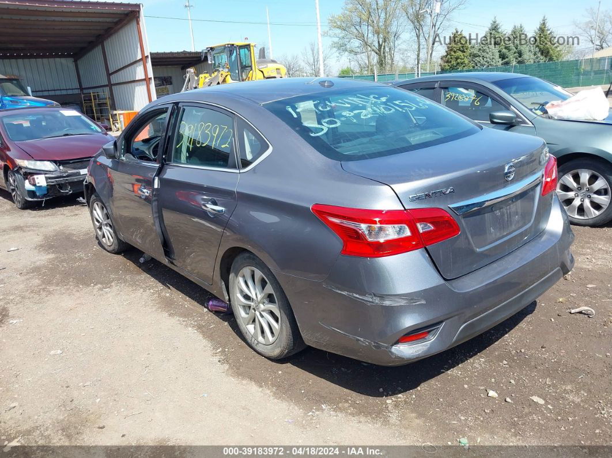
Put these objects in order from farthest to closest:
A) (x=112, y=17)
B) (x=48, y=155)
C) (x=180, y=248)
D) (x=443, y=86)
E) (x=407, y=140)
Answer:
(x=112, y=17), (x=48, y=155), (x=443, y=86), (x=180, y=248), (x=407, y=140)

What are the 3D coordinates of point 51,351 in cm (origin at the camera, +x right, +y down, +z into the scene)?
(-191, 92, 367)

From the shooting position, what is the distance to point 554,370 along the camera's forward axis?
2.96 m

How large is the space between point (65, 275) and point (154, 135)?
181cm

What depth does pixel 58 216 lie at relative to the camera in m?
7.75

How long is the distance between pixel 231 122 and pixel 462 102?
12.6 ft

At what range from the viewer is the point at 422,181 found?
239 centimetres

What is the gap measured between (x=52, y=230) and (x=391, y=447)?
6.12 metres

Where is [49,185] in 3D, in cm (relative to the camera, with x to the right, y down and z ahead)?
(-408, -70, 777)

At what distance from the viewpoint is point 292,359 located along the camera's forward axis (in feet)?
10.8

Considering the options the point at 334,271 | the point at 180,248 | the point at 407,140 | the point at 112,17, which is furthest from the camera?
the point at 112,17

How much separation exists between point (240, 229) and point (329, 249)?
742mm

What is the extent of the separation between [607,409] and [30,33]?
27.7 meters

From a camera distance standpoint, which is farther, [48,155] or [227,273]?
[48,155]

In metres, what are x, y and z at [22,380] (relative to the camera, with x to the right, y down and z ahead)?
(-1.93, 1.03, 3.32)

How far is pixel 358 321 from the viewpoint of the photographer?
97.3 inches

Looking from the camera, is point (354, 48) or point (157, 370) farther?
point (354, 48)

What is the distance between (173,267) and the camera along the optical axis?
4.05m

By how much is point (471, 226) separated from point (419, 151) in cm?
54

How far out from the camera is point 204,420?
2.78 metres

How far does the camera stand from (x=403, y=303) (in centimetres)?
236

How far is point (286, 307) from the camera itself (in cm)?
289
